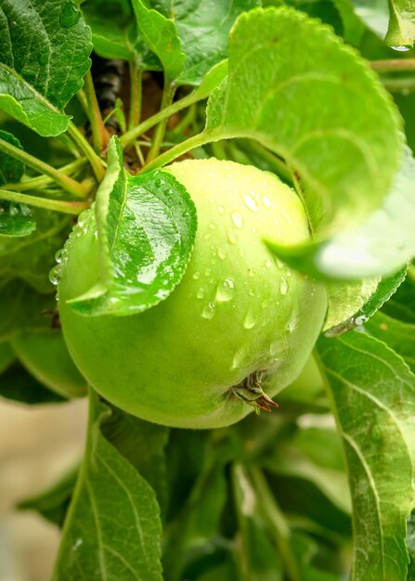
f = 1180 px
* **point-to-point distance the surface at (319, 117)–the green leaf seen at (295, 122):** 7 mm.
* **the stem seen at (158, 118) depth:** 311 mm.
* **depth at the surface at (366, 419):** 335 mm.
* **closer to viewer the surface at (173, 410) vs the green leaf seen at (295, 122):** The green leaf seen at (295, 122).
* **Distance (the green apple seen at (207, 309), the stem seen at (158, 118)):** 64 mm.
